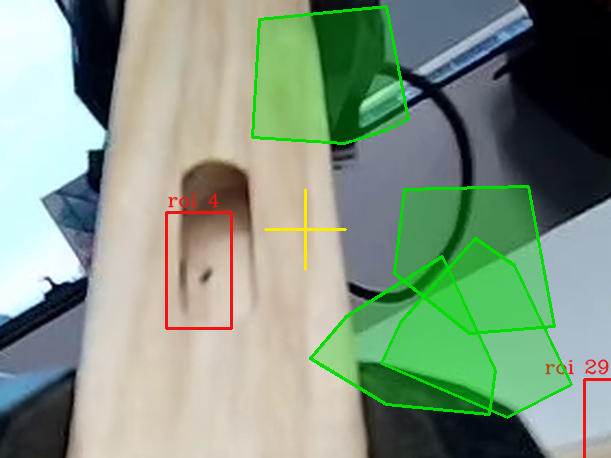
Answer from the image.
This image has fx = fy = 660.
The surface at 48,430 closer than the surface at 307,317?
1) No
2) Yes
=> 2
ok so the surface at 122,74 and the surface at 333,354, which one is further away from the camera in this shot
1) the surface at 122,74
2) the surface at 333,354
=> 1
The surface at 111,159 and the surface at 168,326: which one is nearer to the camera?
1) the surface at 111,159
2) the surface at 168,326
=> 2
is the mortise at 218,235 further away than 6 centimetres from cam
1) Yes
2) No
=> 1
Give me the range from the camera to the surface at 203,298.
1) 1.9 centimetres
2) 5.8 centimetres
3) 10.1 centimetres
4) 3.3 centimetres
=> 3
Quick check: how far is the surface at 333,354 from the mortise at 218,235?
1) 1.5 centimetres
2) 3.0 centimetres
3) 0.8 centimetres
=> 2
